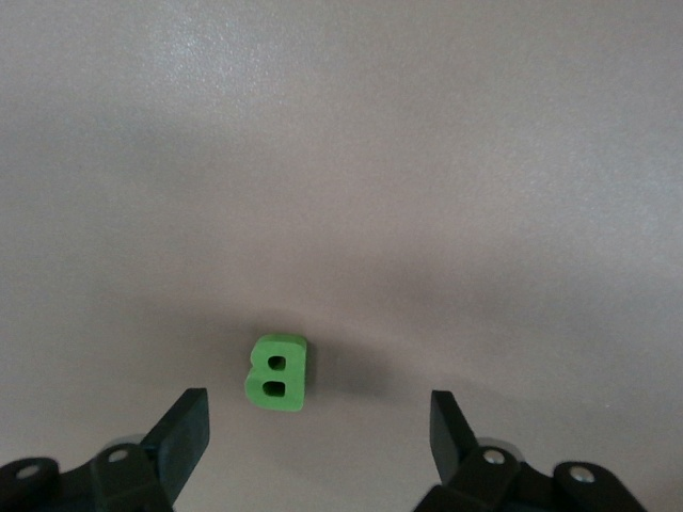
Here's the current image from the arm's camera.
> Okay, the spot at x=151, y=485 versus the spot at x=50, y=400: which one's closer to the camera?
the spot at x=151, y=485
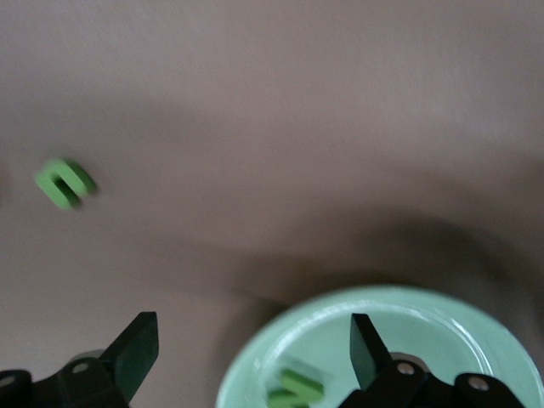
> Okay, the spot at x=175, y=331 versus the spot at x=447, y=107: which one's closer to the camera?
the spot at x=447, y=107
